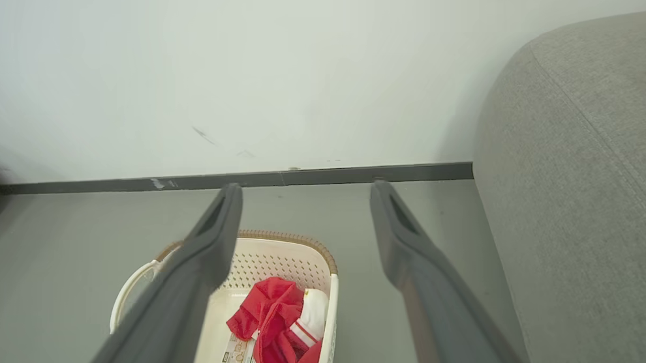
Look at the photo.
For this image, determine the depth of pixel [399, 358]. In centimetres, please. Digits only. 47.1
what is distance of pixel [250, 127] to the camera
In centimetres, please. Digits only. 64.9
camera to pixel [486, 83] longer than camera to pixel [560, 62]? Yes.
Looking at this photo, what's the depth of pixel [494, 43], in centimetres? Digits only. 48.3
What depth does the camera see pixel [342, 41] at, in centimetres? Digits only. 50.4
Is pixel [561, 8] less than 71 centimetres out from the lens? Yes.
Judging from the image, how far is pixel [494, 43] from pixel [486, 83], in centimetres? Digits only. 6.3
